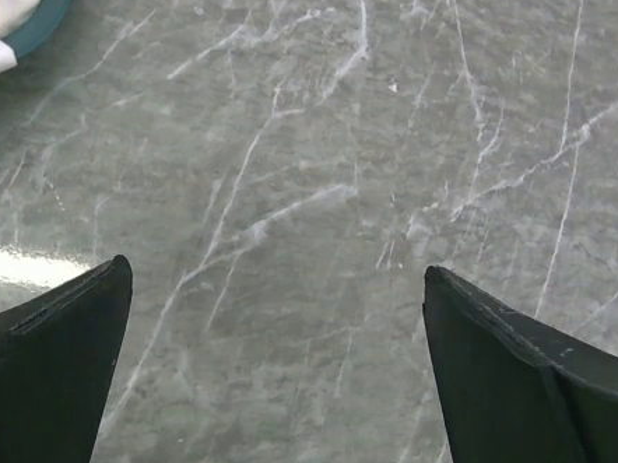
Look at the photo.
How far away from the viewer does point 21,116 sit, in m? 0.351 m
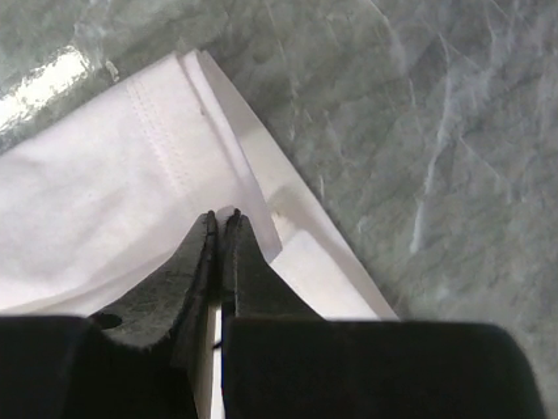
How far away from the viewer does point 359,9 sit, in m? 0.206 m
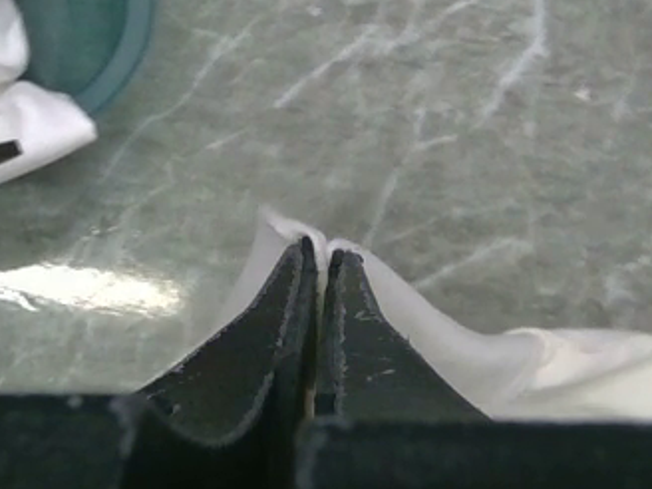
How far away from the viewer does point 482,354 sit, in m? 0.396 m
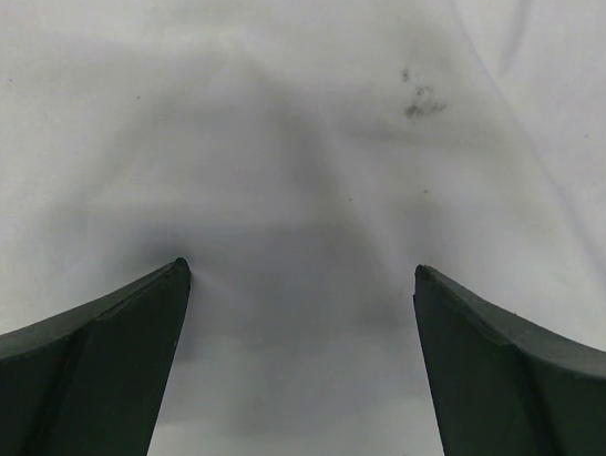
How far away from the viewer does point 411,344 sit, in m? 0.187 m
